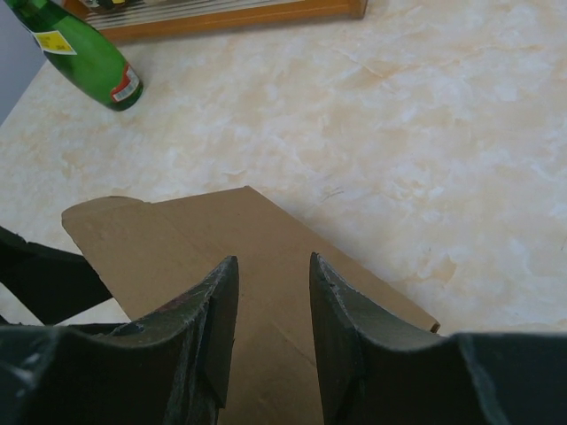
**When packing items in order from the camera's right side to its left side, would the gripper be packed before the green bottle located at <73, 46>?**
yes

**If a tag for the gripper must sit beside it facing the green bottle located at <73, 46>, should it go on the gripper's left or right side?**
left

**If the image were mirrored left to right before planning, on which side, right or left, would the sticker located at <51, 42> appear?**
right

